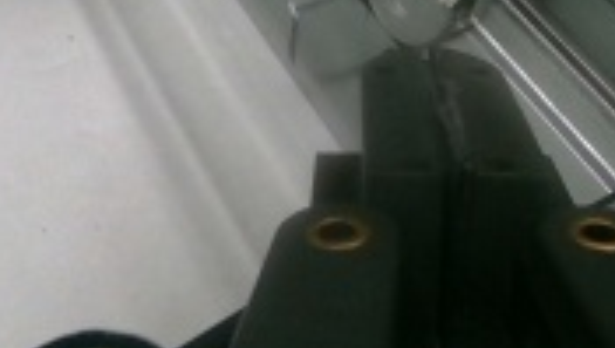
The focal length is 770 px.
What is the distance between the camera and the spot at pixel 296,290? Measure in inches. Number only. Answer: 2.5
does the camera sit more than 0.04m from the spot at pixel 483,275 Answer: Yes
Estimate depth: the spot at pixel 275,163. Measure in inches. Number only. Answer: 6.0
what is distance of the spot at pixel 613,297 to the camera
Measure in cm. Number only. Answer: 6.2
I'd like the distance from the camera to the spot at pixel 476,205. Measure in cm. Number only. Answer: 7.7
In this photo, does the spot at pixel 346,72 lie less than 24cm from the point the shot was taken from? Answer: Yes
